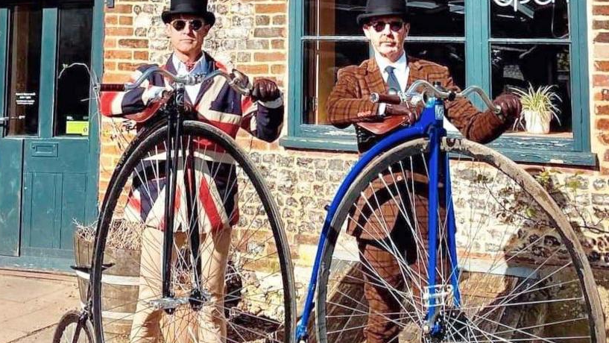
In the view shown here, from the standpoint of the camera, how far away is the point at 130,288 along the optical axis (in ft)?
12.3

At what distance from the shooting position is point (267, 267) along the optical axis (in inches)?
181

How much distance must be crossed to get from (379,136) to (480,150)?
53cm

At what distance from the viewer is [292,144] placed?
15.1ft

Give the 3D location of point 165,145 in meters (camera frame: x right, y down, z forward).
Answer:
(-0.55, -0.10, 2.50)

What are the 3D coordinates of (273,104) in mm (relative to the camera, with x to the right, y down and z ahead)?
(-126, -269, 2546)

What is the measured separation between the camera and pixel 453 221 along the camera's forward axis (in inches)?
96.8

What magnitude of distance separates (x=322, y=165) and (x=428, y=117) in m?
2.27

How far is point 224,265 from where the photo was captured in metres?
2.70

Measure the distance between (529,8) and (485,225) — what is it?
148cm

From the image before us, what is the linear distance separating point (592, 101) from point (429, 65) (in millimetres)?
1816

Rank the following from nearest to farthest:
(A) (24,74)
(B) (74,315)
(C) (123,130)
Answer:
(B) (74,315)
(C) (123,130)
(A) (24,74)

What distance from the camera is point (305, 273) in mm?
4484

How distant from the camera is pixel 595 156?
3.95 meters

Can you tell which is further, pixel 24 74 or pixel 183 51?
pixel 24 74

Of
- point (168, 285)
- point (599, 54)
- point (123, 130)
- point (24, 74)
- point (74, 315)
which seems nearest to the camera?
point (168, 285)

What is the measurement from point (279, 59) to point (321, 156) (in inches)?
31.2

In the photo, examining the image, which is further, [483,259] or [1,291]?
[1,291]

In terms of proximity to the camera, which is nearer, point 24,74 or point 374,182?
point 374,182

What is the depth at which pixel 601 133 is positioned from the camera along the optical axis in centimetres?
397

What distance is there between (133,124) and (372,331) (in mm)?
1394

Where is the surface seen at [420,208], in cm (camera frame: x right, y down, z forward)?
(46, 15, 253)

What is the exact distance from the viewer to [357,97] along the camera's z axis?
2605mm
